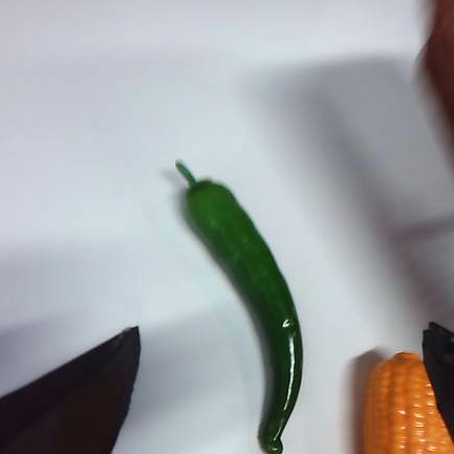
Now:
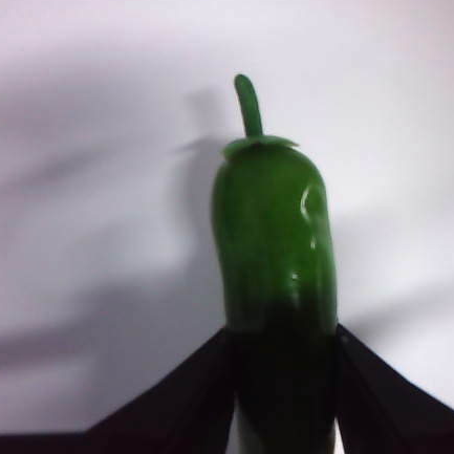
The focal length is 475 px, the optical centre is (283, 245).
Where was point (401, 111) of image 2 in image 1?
[298, 180]
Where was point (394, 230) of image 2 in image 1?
[296, 236]
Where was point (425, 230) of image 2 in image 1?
[311, 239]
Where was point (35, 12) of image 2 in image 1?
[115, 105]
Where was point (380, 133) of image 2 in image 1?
[288, 189]
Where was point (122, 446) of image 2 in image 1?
on the gripper
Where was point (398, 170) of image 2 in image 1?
[298, 208]
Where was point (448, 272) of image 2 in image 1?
[324, 261]
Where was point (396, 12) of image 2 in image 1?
[296, 135]
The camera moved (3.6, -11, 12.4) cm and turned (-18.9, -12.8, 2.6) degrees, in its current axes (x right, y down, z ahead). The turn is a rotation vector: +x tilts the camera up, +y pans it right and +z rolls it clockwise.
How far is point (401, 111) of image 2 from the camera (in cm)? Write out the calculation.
Same point in image 1: (298, 180)
Lens distortion: small
Corrected for the turn = (298, 180) rotated by (18.9, 12.8, -2.6) degrees = (408, -3)
Parallax in y = -3 - 111 = -114 px
Pixels from centre = -3 - 245 = -248 px
Depth = (focal length * move down - pixels from centre * move ahead) / parallax = (475 * (-11) - (-248) * 12.4) / (-114) = (-5225 - (-3075.2)) / (-114) = -2149.8 / (-114) = 18.9 cm
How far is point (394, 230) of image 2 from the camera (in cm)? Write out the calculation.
Same point in image 1: (296, 236)
Lens distortion: small
Corrected for the turn = (296, 236) rotated by (18.9, 12.8, -2.6) degrees = (406, 65)
Parallax in y = 65 - 230 = -165 px
Pixels from centre = 65 - 245 = -180 px
Depth = (focal length * move down - pixels from centre * move ahead) / parallax = (475 * (-11) - (-180) * 12.4) / (-165) = (-5225 - (-2232)) / (-165) = -2993 / (-165) = 18.1 cm
